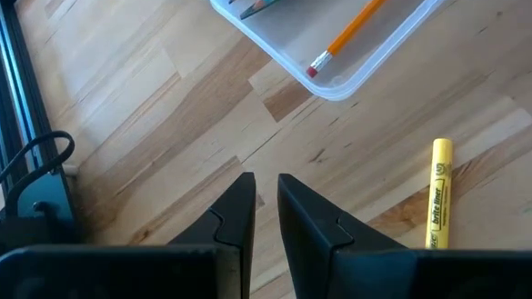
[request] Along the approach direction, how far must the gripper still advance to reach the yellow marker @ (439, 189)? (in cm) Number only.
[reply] 4.3
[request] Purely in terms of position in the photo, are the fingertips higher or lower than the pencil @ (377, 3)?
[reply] lower
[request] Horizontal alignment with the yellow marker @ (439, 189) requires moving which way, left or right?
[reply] right
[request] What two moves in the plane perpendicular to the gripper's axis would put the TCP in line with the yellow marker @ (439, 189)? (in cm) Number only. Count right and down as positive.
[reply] 9.6, 2.5
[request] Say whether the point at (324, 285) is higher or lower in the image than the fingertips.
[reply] lower
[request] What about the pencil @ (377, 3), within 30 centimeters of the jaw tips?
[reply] yep
